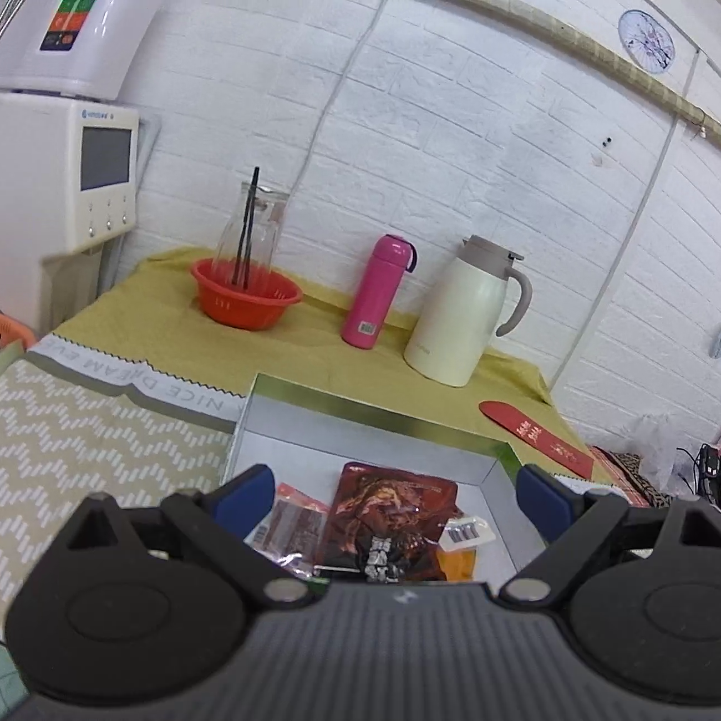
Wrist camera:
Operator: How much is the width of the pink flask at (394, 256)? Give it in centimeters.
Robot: A gripper closing on the pink flask at (394, 256) needs an opening of about 6 cm.
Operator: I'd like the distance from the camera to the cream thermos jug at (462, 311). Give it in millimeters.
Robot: The estimated depth of the cream thermos jug at (462, 311) from the camera is 687 mm.
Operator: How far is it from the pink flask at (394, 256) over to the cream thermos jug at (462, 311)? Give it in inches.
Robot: Measured in 3D, the distance from the pink flask at (394, 256) to the cream thermos jug at (462, 311) is 6 in.
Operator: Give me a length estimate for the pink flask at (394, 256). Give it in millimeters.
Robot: The longest side of the pink flask at (394, 256) is approximately 201 mm.
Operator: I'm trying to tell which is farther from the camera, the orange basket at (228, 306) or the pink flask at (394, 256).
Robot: Ranking the orange basket at (228, 306) and the pink flask at (394, 256) by depth, the farther comes out as the pink flask.
